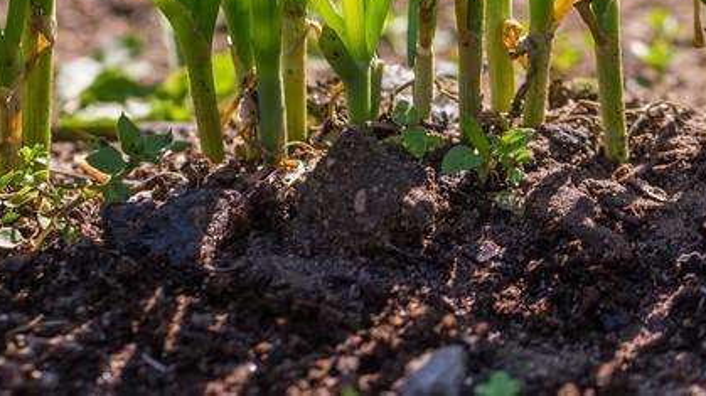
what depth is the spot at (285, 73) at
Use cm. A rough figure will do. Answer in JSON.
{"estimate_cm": 110}
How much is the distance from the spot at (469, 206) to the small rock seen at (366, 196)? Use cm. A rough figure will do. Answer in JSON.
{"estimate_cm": 4}
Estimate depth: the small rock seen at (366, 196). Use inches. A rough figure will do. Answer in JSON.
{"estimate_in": 41}
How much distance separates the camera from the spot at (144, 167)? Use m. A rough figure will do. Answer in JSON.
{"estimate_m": 1.14}
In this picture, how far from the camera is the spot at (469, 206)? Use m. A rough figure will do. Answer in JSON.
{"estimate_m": 1.07}
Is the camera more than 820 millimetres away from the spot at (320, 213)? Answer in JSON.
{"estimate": true}
